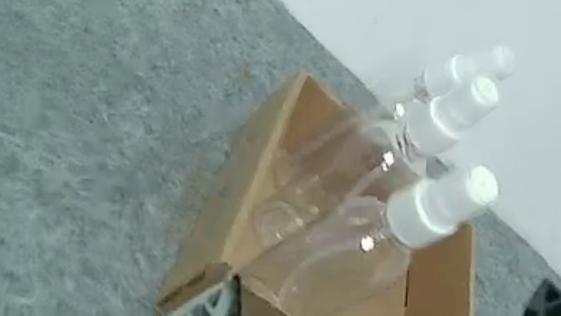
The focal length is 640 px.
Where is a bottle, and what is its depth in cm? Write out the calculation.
Location: (353, 253)
Edge pixels: (350, 198), (399, 276)
Span in pixels = √((399 - 350)² + (276 - 198)²) = 92 px
Physical span ≈ 3.8 cm
Depth = focal length × physical span / span in pixels = 640 × 3.8 / 92 = 26.4 cm
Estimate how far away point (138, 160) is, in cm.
32.1
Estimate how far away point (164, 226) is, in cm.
31.1
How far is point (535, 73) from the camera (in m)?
0.497
